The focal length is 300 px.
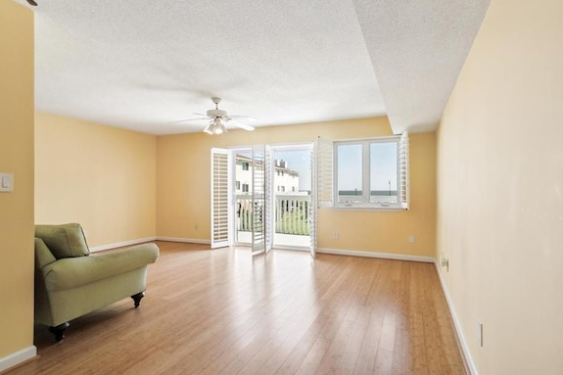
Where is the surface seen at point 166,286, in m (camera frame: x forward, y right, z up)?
(3.62, -1.38, -1.19)

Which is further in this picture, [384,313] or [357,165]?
[357,165]

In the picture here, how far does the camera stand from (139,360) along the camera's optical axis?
6.65 ft

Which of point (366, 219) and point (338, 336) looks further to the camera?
point (366, 219)

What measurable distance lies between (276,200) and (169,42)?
13.4 feet

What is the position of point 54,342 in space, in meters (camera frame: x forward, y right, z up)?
(2.28, -1.72, -1.17)

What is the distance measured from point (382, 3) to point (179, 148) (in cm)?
585

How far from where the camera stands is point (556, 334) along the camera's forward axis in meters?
0.82

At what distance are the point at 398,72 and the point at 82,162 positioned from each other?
5503 mm

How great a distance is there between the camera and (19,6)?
2.08 metres

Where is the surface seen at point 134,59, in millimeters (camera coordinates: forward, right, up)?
(2922, -1402, 1226)

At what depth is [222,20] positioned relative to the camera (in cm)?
224

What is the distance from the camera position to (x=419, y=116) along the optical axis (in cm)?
374

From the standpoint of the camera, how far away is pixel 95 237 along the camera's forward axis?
565 cm

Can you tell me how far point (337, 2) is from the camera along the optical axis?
6.62 ft

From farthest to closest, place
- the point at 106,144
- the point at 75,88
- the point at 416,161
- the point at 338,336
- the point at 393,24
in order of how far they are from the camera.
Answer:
the point at 106,144, the point at 416,161, the point at 75,88, the point at 338,336, the point at 393,24

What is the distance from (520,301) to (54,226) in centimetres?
313

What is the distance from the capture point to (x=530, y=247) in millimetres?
1012

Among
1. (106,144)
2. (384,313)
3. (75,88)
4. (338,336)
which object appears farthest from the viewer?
(106,144)

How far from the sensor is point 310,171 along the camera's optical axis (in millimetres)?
5508

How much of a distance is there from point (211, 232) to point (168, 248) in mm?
926

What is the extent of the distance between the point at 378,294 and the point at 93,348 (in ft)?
8.80

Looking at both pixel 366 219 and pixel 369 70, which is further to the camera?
pixel 366 219
